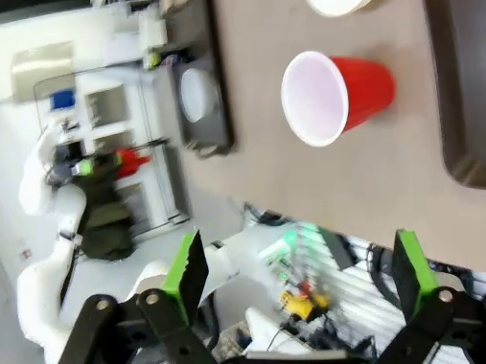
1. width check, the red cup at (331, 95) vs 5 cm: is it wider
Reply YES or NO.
YES
